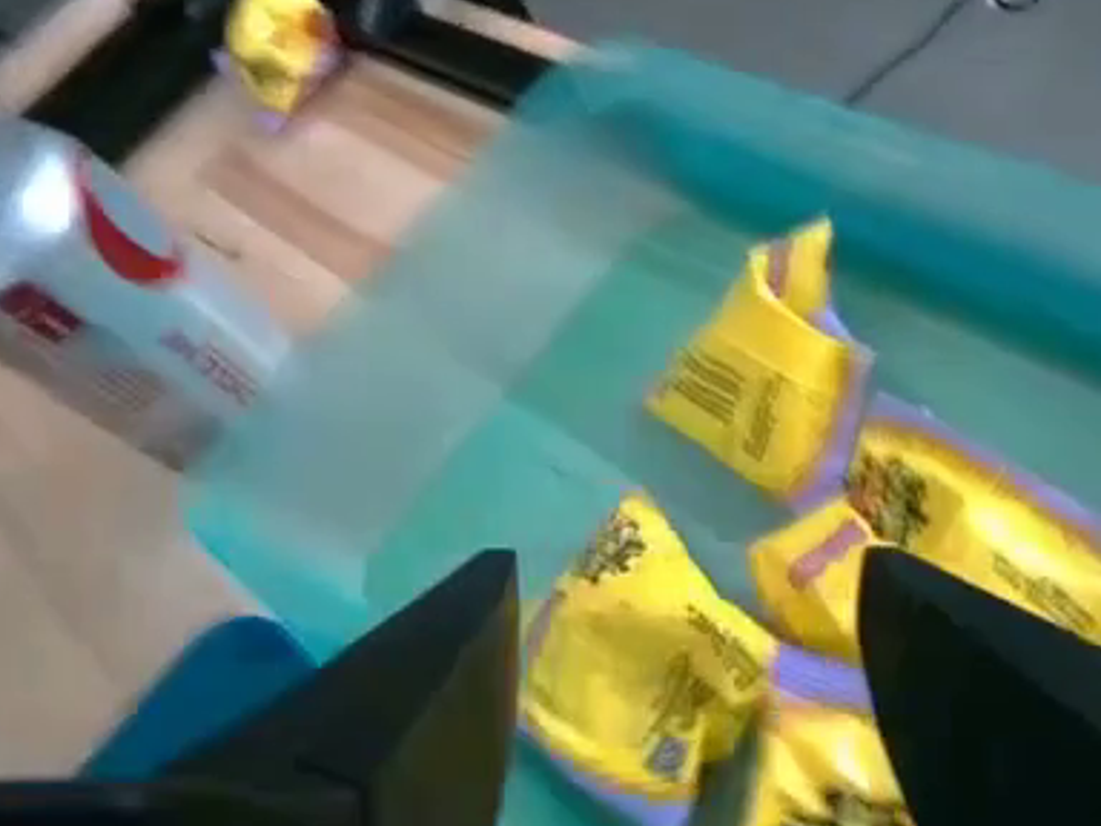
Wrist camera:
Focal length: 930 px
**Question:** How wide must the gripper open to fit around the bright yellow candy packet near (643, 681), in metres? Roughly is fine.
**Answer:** ~0.06 m.

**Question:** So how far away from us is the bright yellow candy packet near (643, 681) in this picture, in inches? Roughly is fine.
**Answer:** ~9 in.

